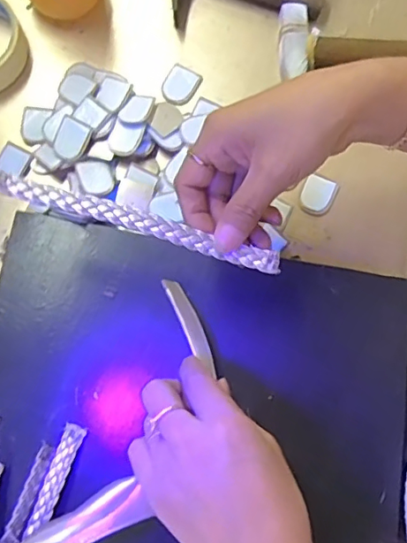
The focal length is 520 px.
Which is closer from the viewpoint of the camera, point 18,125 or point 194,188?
point 194,188

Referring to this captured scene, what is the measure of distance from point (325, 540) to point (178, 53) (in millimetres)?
396

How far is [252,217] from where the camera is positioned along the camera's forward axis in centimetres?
30.5

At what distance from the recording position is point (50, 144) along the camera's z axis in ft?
1.372

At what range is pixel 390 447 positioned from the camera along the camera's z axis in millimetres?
364

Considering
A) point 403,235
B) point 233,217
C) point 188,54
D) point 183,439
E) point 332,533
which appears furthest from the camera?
point 188,54

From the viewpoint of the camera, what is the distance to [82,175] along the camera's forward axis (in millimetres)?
408

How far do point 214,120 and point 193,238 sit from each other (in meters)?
0.069

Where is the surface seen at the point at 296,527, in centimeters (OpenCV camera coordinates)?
(4.7, 13.0, 26.1)

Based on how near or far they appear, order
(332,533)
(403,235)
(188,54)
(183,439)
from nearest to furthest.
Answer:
(183,439)
(332,533)
(403,235)
(188,54)

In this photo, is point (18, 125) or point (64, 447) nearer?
point (64, 447)

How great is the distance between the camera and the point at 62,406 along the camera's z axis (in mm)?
362

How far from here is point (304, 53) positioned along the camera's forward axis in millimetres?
430

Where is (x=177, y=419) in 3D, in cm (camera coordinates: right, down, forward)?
(-1.4, 8.0, 28.0)

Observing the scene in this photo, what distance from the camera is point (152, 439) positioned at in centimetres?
29.3

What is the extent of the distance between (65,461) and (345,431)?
19.5cm

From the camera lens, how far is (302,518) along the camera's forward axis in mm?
267

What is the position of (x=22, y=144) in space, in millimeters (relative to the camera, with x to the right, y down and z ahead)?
(-146, -102, 430)

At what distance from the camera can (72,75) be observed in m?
0.431

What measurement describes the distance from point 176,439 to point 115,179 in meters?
0.217

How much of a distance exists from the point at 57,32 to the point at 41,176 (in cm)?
13.2

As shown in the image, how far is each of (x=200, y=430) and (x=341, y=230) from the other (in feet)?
0.710

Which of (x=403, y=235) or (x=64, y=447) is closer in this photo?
(x=64, y=447)
